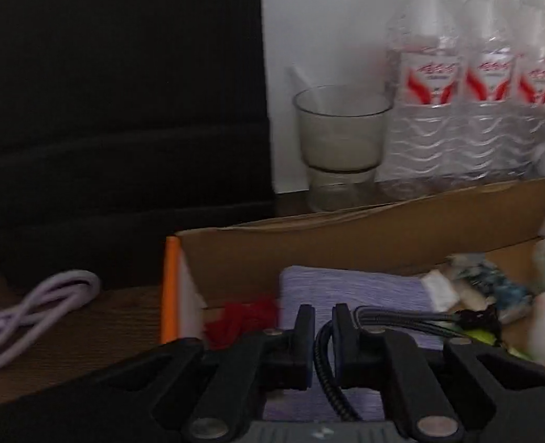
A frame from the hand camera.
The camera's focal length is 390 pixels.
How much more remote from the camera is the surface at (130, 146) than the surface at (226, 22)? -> 4.4 cm
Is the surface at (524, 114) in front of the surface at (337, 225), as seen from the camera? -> no
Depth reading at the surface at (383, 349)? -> 9.4 cm
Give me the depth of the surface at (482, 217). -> 28.0 cm
